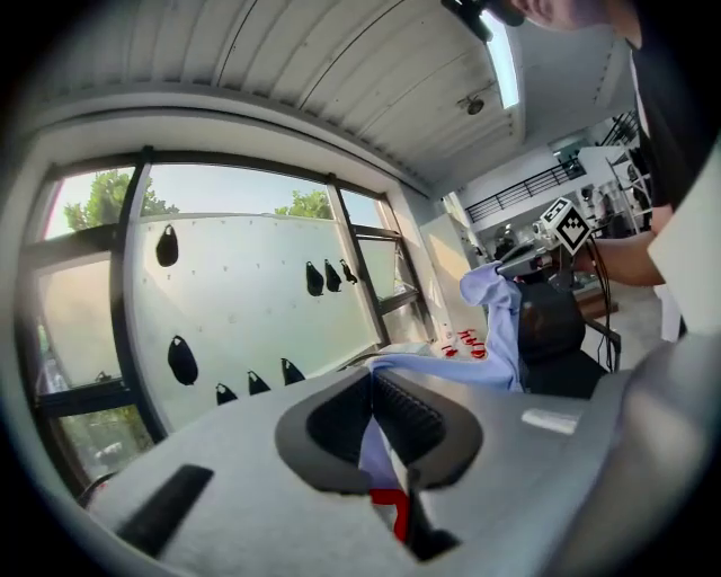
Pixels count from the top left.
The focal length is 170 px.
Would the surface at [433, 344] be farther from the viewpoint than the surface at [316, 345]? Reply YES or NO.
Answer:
YES
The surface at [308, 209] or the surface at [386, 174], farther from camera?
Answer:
the surface at [386, 174]
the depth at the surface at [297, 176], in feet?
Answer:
4.5 feet
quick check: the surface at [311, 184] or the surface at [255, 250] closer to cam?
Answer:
the surface at [255, 250]
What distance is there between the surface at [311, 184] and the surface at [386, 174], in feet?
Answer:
3.3 feet
